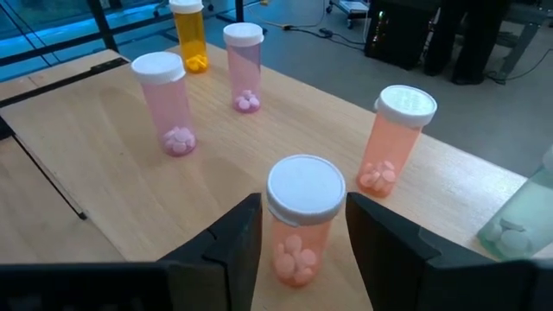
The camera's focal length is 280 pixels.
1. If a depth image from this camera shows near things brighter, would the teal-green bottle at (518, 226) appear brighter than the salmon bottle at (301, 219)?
no
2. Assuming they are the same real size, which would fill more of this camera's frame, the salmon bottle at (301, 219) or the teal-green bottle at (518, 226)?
the salmon bottle
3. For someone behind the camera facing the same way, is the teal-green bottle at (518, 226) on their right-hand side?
yes
